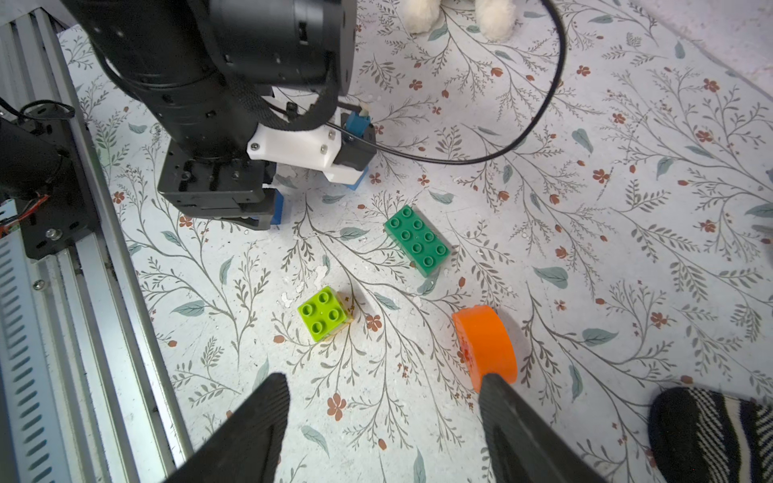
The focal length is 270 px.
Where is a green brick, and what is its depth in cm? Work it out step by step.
Location: (417, 241)
Opposite edges: (394, 214), (440, 264)
Apparent span = √((440 - 394)² + (264 - 214)²) = 68 px
Real span ≈ 6.5 cm
Depth = focal length × real span / apparent span = 270 × 6.5 / 68 = 25.8 cm
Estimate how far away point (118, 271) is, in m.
0.289
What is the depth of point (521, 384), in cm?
24.0
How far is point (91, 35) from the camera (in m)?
0.124
